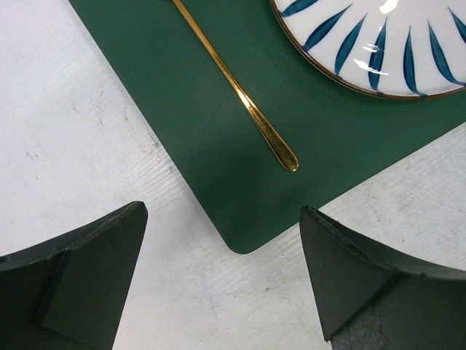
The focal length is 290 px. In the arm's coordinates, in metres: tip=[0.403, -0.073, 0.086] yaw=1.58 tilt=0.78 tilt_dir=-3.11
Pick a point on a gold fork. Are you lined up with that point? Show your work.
Gold fork: pixel (284, 153)
Spot straight below the gripper: (228, 191)
Error right in the image ≈ 0.042 m
Error up in the image ≈ 0.030 m
Image right, in the arm's axes = (cos(yaw), sin(yaw)) = (cos(1.58), sin(1.58)) = (-0.009, 1.000)
Image up, in the arm's axes = (-sin(yaw), cos(yaw)) = (-1.000, -0.009)
Move = error right × image right + error up × image up = 0.042 × (-0.009, 1.000) + 0.030 × (-1.000, -0.009) = (-0.030, 0.042) m
New position = tip + move = (0.403, -0.073) + (-0.030, 0.042) = (0.373, -0.031) m
Length of the move = √((-0.030)² + 0.042²) = 0.052 m
Lined up (within 0.02 m)? 0.052 ≥ 0.02, so no
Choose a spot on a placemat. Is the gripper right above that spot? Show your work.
Placemat: pixel (345, 135)
Spot straight below the gripper: (228, 191)
Error right in the image ≈ 0.087 m
Error up in the image ≈ 0.043 m
Image right, in the arm's axes = (cos(yaw), sin(yaw)) = (cos(1.58), sin(1.58)) = (-0.009, 1.000)
Image up, in the arm's axes = (-sin(yaw), cos(yaw)) = (-1.000, -0.009)
Move = error right × image right + error up × image up = 0.087 × (-0.009, 1.000) + 0.043 × (-1.000, -0.009) = (-0.044, 0.087) m
New position = tip + move = (0.403, -0.073) + (-0.044, 0.087) = (0.359, 0.014) m
Length of the move = √((-0.044)² + 0.087²) = 0.097 m
Lined up (within 0.02 m)? 0.097 ≥ 0.02, so no
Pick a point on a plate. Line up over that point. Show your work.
Plate: pixel (395, 49)
Spot straight below the gripper: (228, 191)
Error right in the image ≈ 0.116 m
Error up in the image ≈ 0.102 m
Image right, in the arm's axes = (cos(yaw), sin(yaw)) = (cos(1.58), sin(1.58)) = (-0.009, 1.000)
Image up, in the arm's axes = (-sin(yaw), cos(yaw)) = (-1.000, -0.009)
Move = error right × image right + error up × image up = 0.116 × (-0.009, 1.000) + 0.102 × (-1.000, -0.009) = (-0.103, 0.115) m
New position = tip + move = (0.403, -0.073) + (-0.103, 0.115) = (0.300, 0.042) m
Length of the move = √((-0.103)² + 0.115²) = 0.154 m
Lined up before moving (within 0.02 m)? 0.154 ≥ 0.02, so no
